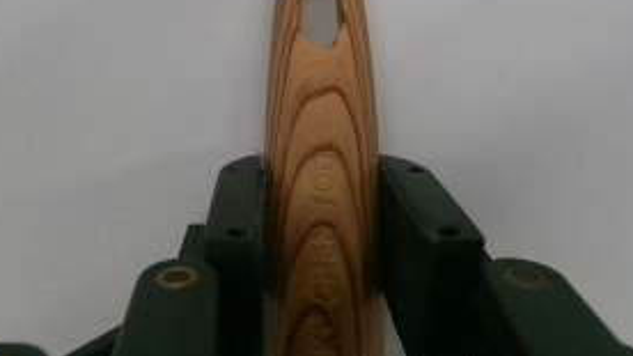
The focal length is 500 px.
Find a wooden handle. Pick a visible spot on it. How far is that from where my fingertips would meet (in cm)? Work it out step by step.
Where the fingertips would meet: at (311, 203), depth ~ 11.4 cm
Wooden handle: at (324, 313), depth ~ 8.3 cm
Forward = object depth - fingertip depth = 8.3 - 11.4 = -3.1 cm
Right of the fingertips ~ 0.0 cm
Down from the fingertips ~ 1.6 cm
Total distance = sqrt(forward**2 + right**2 + down**2) = sqrt((-3.1)**2 + 0.0**2 + 1.6**2) = 3.5 cm
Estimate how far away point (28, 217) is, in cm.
10.9
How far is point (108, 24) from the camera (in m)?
0.114
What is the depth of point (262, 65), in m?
0.112
